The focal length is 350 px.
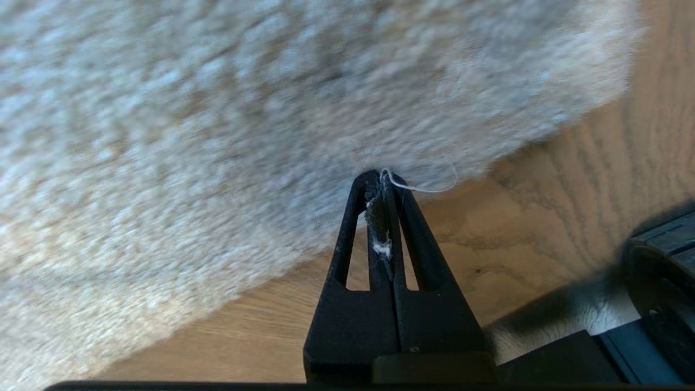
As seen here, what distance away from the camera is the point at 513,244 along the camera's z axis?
20.8 cm

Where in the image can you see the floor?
[543, 228]

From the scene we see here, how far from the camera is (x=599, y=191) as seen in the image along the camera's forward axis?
189mm

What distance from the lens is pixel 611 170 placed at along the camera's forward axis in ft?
0.580

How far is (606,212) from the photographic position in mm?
208
